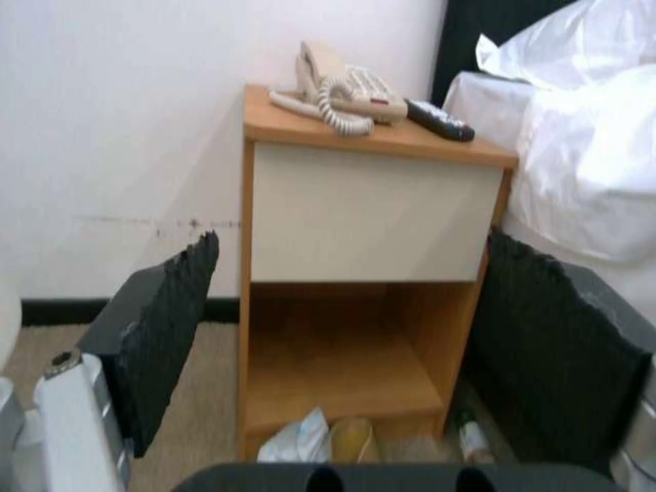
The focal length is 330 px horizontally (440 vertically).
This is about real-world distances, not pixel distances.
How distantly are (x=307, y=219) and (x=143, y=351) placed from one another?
14.95 inches

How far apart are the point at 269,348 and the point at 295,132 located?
1.388 feet

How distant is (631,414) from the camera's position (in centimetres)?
7.3

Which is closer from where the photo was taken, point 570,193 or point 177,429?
point 570,193

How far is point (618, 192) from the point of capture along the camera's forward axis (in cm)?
33.0

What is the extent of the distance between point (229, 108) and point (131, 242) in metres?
0.315

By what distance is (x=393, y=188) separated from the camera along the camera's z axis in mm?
458

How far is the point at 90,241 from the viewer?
0.714 metres

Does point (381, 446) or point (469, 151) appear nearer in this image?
point (469, 151)

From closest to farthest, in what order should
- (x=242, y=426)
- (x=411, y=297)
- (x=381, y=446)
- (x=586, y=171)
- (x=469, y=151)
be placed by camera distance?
(x=586, y=171) → (x=469, y=151) → (x=242, y=426) → (x=381, y=446) → (x=411, y=297)

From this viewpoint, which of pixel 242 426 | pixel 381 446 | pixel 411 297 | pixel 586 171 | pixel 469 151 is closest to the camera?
pixel 586 171

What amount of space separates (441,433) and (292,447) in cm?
31.5

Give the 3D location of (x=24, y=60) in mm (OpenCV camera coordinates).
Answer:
(-535, -246, 582)

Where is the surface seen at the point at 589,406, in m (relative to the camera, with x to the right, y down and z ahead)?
(0.064, 0.029, 0.081)

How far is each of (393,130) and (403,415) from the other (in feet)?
1.335

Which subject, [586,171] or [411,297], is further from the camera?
[411,297]

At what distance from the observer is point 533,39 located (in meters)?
0.662

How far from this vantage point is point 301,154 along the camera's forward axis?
1.350ft

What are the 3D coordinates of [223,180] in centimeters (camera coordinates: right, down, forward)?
(-23.2, -11.0, 73.4)

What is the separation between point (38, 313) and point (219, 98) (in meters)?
0.541

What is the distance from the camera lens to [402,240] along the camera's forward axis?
49.6cm

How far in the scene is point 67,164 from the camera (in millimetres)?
654

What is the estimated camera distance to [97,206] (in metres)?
0.693
